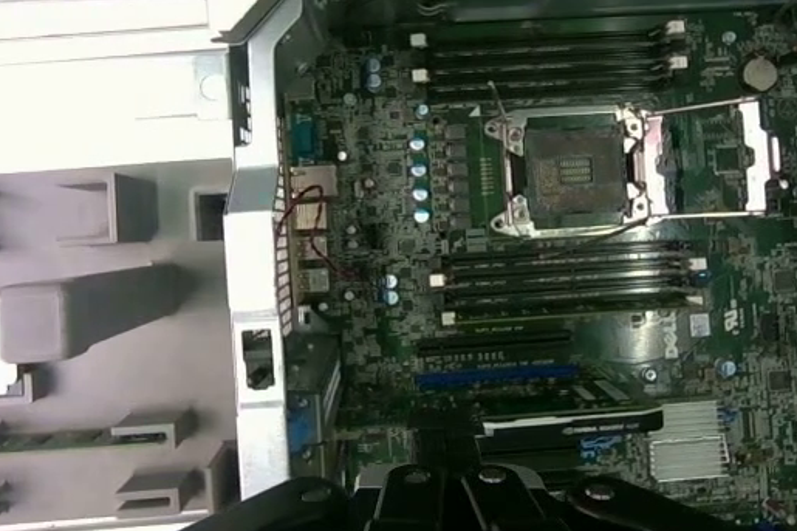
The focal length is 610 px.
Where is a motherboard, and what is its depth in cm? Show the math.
Position in the image: (547, 215)
Opposite edges: (543, 23), (561, 488)
Span in pixels = sqrt((561 - 543)^2 + (488 - 23)^2) = 465 px
True span: about 27.1 cm
Depth = focal length * true span / span in pixels = 610 * 27.1 / 465 = 35.6 cm
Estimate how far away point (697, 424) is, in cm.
35.2
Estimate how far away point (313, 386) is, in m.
0.254
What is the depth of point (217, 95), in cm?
22.3
